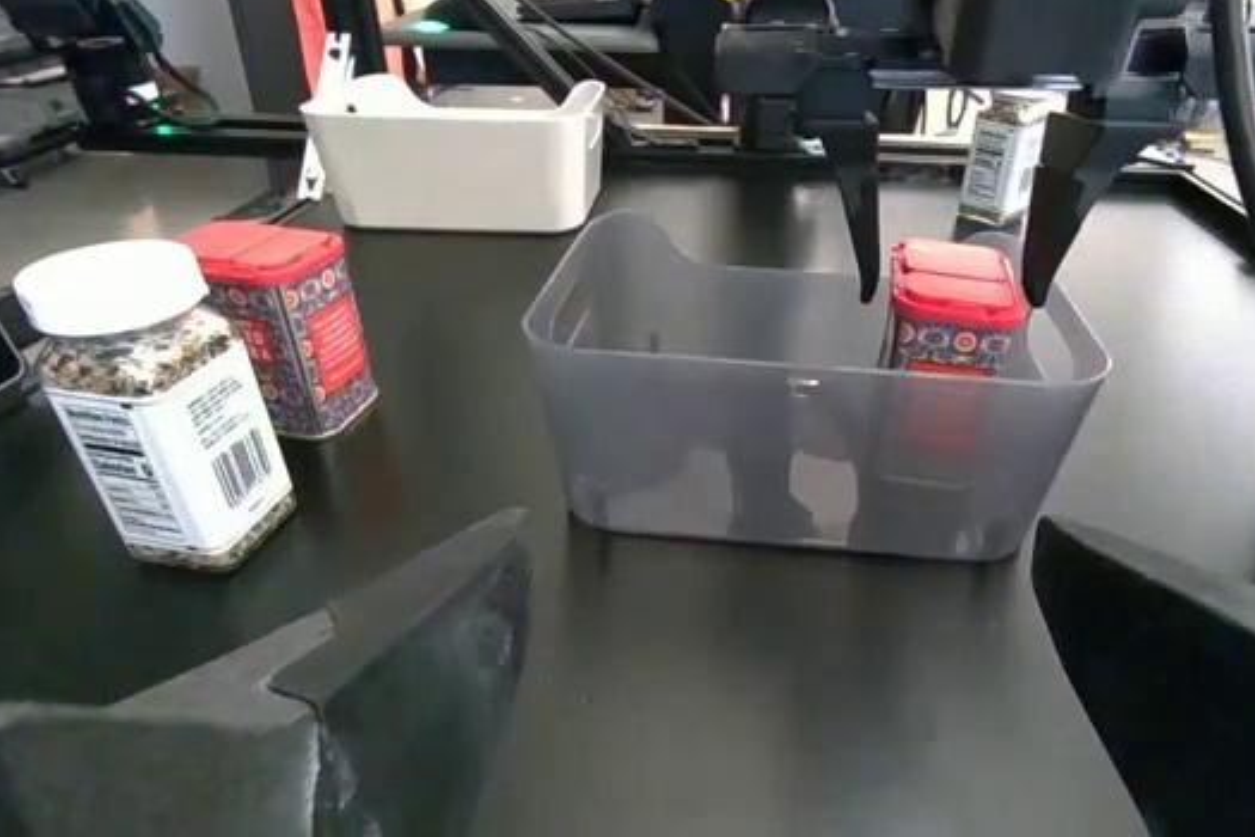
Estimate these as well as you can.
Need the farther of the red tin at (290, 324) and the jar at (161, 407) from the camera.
red tin
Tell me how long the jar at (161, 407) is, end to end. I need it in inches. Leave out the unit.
4.7
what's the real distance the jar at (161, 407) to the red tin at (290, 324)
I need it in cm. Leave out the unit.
7.8
